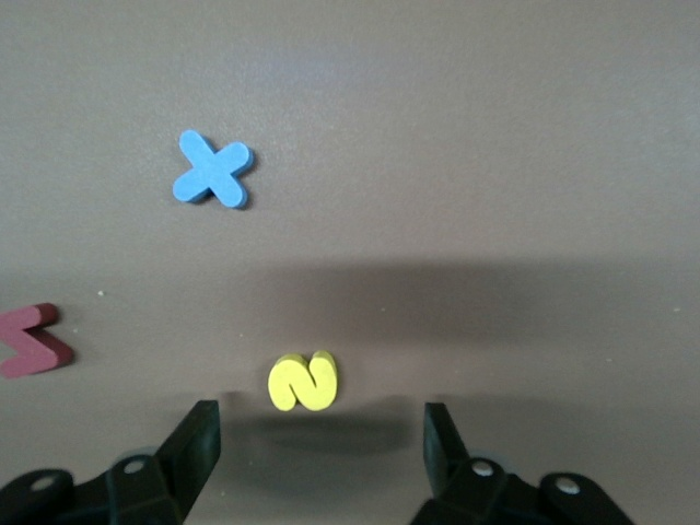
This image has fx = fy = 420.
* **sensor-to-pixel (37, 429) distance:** 16 cm
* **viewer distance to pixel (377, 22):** 15 cm
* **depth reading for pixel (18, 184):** 16 cm
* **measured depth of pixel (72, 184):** 15 cm
